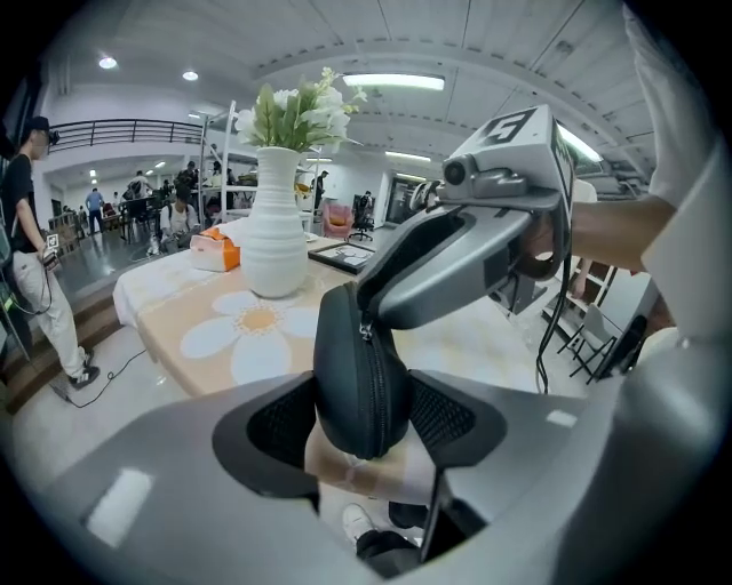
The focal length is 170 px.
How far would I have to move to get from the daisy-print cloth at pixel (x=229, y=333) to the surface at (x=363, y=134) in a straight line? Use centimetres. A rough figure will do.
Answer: 521 cm
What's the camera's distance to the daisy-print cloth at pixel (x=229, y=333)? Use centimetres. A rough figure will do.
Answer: 18 cm
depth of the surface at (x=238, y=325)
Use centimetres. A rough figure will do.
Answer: 19 cm
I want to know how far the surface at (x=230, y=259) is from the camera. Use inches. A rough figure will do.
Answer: 12 in
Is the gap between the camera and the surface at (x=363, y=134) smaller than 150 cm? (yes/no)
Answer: no
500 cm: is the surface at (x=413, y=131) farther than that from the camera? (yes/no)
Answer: no
